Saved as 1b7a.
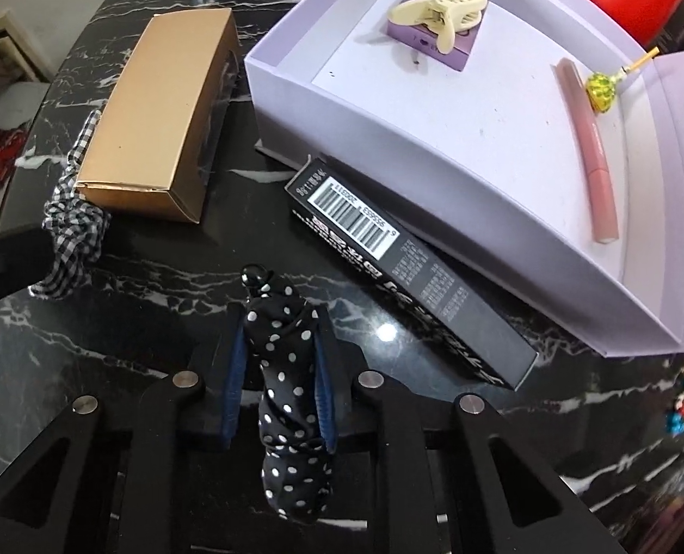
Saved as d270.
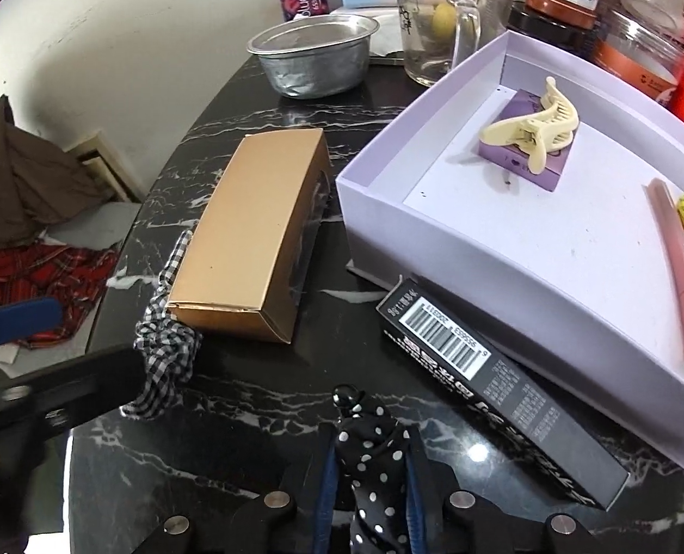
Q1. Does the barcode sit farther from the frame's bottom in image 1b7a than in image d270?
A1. yes

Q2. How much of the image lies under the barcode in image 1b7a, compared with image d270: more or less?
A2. more

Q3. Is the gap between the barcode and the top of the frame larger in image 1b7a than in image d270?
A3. no

